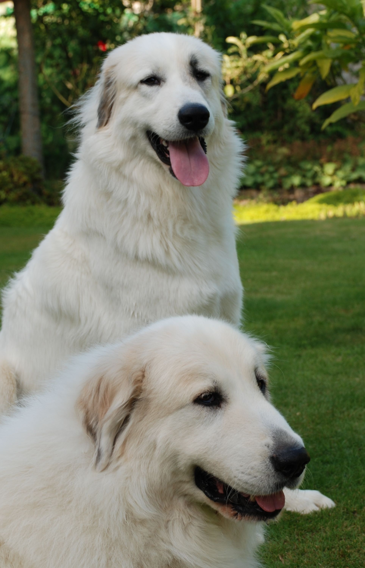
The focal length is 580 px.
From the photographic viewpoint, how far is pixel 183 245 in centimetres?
325

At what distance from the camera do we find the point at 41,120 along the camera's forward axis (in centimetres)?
1914

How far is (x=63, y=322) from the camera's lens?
3.34 meters

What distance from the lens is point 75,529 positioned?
6.36 ft

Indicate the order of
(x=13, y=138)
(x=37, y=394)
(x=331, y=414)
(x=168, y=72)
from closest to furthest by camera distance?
(x=37, y=394) → (x=168, y=72) → (x=331, y=414) → (x=13, y=138)

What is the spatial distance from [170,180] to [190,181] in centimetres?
18

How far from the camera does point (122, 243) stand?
3213 mm

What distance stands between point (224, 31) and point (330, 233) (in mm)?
9318

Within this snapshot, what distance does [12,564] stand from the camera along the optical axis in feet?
6.39

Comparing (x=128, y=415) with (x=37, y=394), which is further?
(x=37, y=394)

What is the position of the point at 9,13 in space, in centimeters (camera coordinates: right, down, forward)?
(-517, -810, 1738)

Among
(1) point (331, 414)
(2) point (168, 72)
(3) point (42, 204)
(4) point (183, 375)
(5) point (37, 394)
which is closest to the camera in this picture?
(4) point (183, 375)

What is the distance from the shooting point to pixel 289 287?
7508mm

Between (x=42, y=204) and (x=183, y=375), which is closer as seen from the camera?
(x=183, y=375)

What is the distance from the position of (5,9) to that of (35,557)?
19.4 m

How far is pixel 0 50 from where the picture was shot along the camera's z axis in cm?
1884

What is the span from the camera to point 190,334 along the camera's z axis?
207cm

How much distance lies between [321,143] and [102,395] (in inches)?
597

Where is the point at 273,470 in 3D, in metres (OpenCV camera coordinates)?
(0.29, 0.60, 1.87)

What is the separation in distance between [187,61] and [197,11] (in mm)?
14697

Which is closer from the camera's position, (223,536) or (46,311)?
(223,536)

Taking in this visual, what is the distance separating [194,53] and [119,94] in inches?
18.9

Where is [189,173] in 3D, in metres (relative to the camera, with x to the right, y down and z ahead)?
(0.04, -0.61, 3.21)
